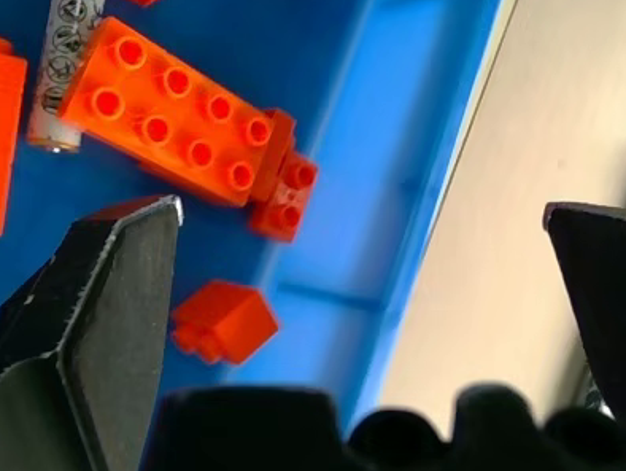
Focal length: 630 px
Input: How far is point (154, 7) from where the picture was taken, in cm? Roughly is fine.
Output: 19 cm.
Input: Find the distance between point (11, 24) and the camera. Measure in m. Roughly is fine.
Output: 0.16 m.
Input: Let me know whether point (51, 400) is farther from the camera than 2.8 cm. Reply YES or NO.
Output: YES.
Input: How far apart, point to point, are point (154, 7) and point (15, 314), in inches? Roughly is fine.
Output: 6 in.
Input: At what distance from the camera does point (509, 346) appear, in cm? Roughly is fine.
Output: 29 cm.
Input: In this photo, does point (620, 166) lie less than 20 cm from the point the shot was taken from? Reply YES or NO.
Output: NO.
